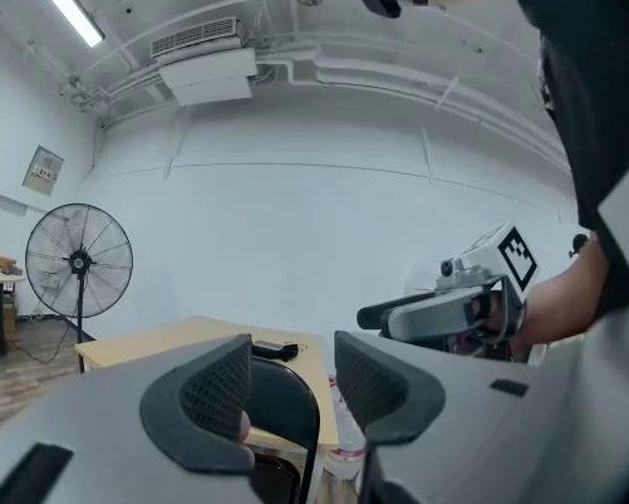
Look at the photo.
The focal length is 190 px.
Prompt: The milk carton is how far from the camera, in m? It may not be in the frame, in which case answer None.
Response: None

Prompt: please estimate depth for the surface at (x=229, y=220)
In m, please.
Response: 1.58

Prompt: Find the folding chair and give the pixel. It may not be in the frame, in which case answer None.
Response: (x=279, y=415)

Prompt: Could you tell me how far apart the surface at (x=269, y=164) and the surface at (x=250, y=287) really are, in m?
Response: 1.15

